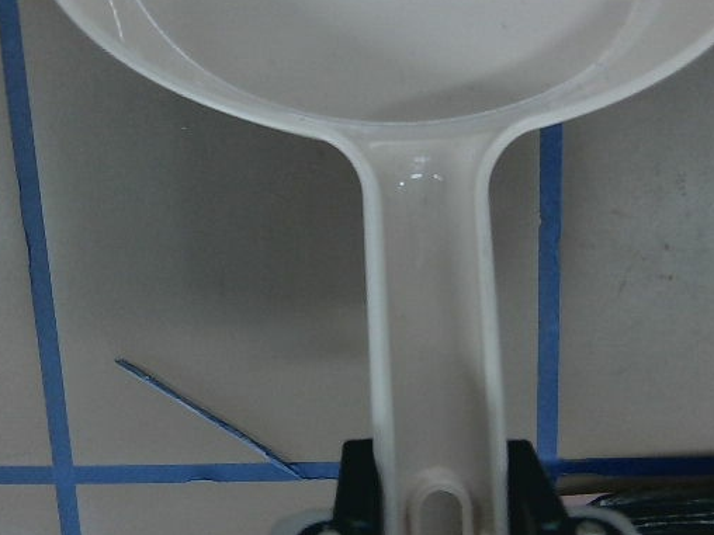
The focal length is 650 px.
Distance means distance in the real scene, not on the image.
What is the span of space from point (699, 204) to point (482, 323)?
0.636ft

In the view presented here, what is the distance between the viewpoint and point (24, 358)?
321mm

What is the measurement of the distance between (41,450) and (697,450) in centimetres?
32.0

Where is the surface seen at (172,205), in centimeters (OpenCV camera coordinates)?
(-8.5, -2.8, 30.3)

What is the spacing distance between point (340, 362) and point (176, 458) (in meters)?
0.10

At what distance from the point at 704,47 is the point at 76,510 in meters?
0.34

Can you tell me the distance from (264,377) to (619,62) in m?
0.21

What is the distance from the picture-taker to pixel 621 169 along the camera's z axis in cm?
28.7

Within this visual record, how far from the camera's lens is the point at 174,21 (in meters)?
0.20

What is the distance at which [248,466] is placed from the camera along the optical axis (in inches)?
12.76

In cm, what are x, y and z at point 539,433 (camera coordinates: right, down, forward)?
(8.8, 8.0, 31.3)

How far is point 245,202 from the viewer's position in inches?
11.83

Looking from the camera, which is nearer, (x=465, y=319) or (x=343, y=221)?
(x=465, y=319)

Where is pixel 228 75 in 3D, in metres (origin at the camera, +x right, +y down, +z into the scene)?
(-0.039, -0.059, 0.200)

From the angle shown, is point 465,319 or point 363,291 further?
point 363,291

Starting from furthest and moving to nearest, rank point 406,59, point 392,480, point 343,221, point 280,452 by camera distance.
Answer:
point 280,452 → point 343,221 → point 406,59 → point 392,480

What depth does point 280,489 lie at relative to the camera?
0.33m

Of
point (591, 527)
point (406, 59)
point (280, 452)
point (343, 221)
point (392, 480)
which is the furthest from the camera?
point (280, 452)

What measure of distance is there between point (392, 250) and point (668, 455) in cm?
23.6

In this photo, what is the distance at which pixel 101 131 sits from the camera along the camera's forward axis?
29.8 centimetres

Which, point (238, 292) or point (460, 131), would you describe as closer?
point (460, 131)

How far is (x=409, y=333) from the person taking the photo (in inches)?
5.77

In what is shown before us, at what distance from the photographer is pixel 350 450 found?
0.513 ft
